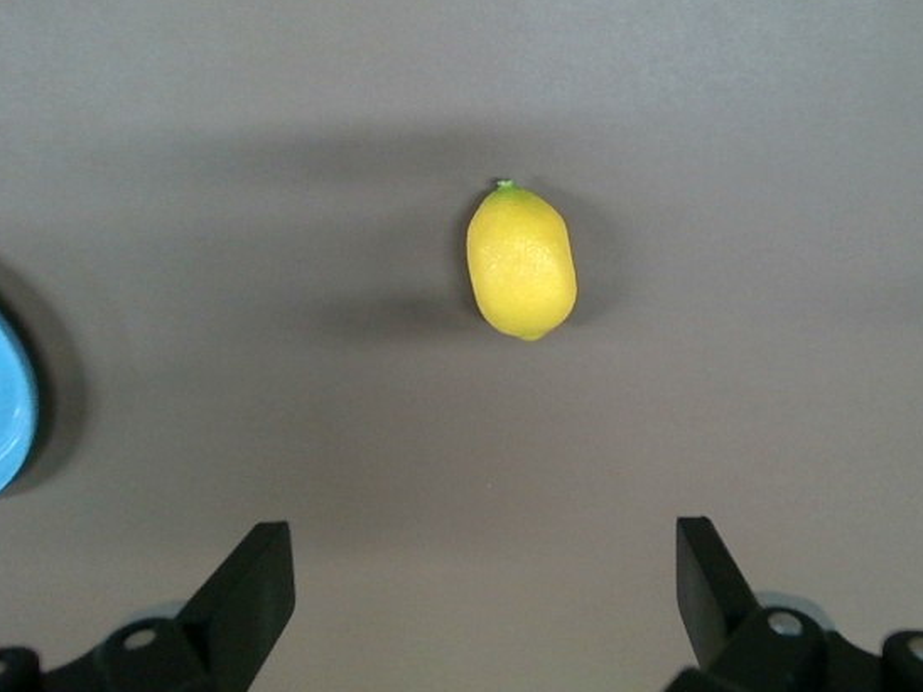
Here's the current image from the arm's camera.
Suppose two grippers wait at opposite side edges of the image. Which one, right or left, has the longer reach to the blue plate at column 9, row 370? Right
Moving sideways at a steady speed, the blue plate at column 9, row 370 would exit the picture slowest by heading which way, right or left? Right
